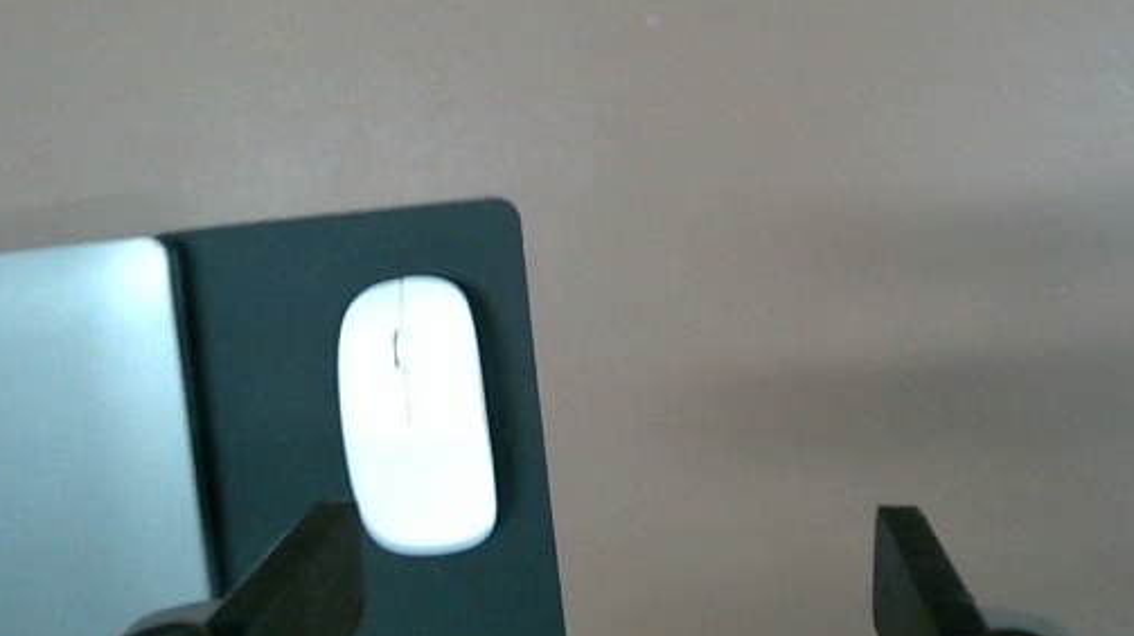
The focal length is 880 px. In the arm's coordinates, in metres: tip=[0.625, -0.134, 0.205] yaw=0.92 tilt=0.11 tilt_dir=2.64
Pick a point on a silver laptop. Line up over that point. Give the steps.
Silver laptop: at (71, 495)
Going straight down, the gripper lands at: (656, 378)
Offset right in the image ≈ -0.245 m
Offset up in the image ≈ -0.045 m
Image right, in the arm's axes = (cos(yaw), sin(yaw)) = (cos(0.92), sin(0.92)) = (0.606, 0.796)
Image up, in the arm's axes = (-sin(yaw), cos(yaw)) = (-0.796, 0.606)
Move = offset right · image right + offset up · image up = -0.245 · (0.606, 0.796) + (-0.045) · (-0.796, 0.606) = (-0.113, -0.222) m
Goal = tip + move = (0.625, -0.134) + (-0.113, -0.222) = (0.512, -0.356) m
Distance to move = √((-0.113)² + (-0.222)²) = 0.249 m
Lined up to begin with (within 0.02 m)? 0.249 ≥ 0.02, so no
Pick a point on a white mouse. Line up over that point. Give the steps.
White mouse: at (411, 382)
Going straight down, the gripper lands at: (656, 378)
Offset right in the image ≈ -0.099 m
Offset up in the image ≈ 0.001 m
Image right, in the arm's axes = (cos(yaw), sin(yaw)) = (cos(0.92), sin(0.92)) = (0.606, 0.796)
Image up, in the arm's axes = (-sin(yaw), cos(yaw)) = (-0.796, 0.606)
Move = offset right · image right + offset up · image up = -0.099 · (0.606, 0.796) + 0.001 · (-0.796, 0.606) = (-0.061, -0.078) m
Goal = tip + move = (0.625, -0.134) + (-0.061, -0.078) = (0.564, -0.212) m
Distance to move = √((-0.061)² + (-0.078)²) = 0.099 m
Lined up to begin with (within 0.02 m)? 0.099 ≥ 0.02, so no
